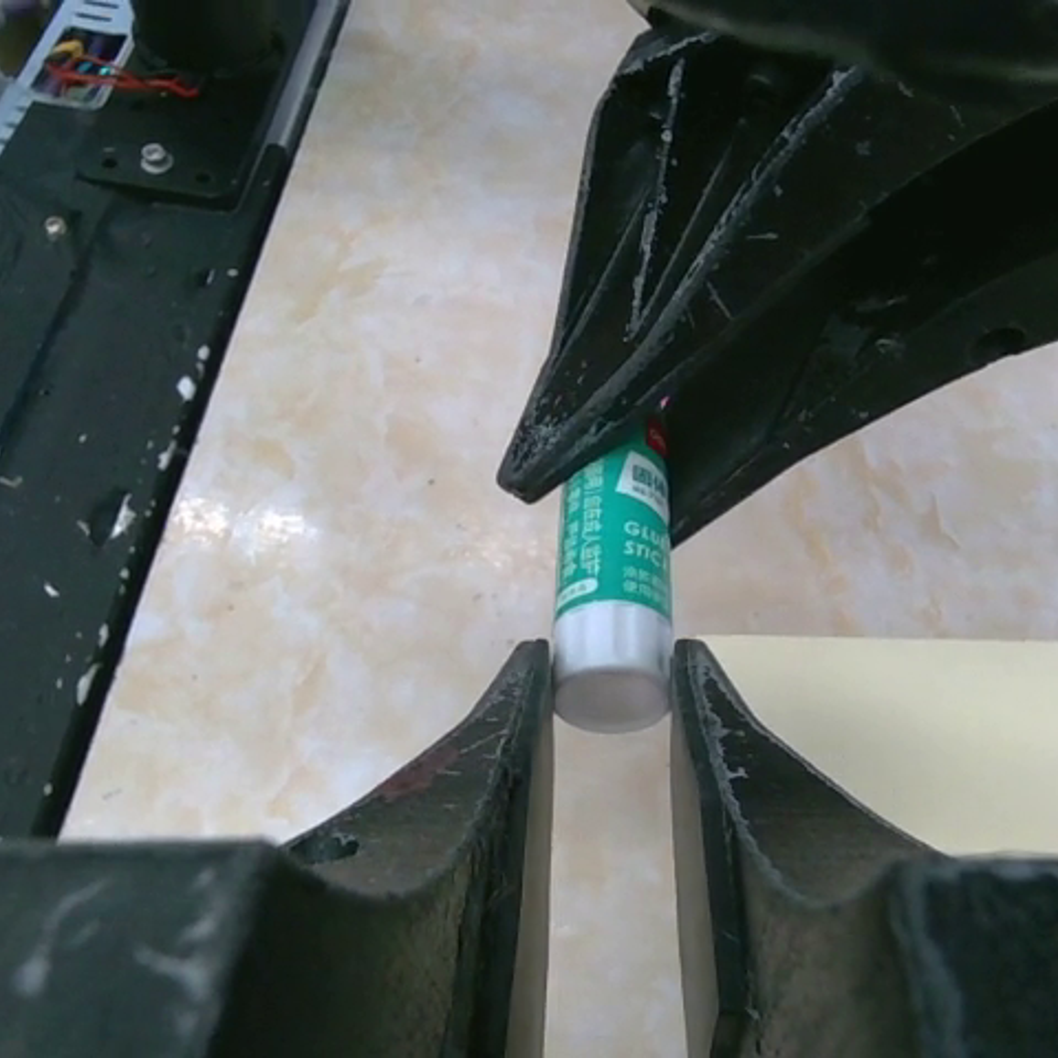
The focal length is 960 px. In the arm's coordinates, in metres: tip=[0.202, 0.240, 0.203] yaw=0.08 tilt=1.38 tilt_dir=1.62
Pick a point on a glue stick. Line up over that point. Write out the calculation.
Glue stick: pixel (613, 638)
Spot straight below the gripper: (618, 666)
Gap right in the picture ≈ -0.002 m
Gap up in the picture ≈ 0.001 m
Picture right, in the arm's axes = (cos(yaw), sin(yaw)) = (cos(0.08), sin(0.08)) = (0.997, 0.080)
Picture up, in the arm's axes = (-sin(yaw), cos(yaw)) = (-0.080, 0.997)
Move = gap right · picture right + gap up · picture up = -0.002 · (0.997, 0.080) + 0.001 · (-0.080, 0.997) = (-0.002, 0.001) m
Target = tip + move = (0.202, 0.240) + (-0.002, 0.001) = (0.200, 0.241) m
Distance to move = √((-0.002)² + 0.001²) = 0.002 m
Lined up before the move (within 0.02 m)? 0.002 < 0.02, so yes
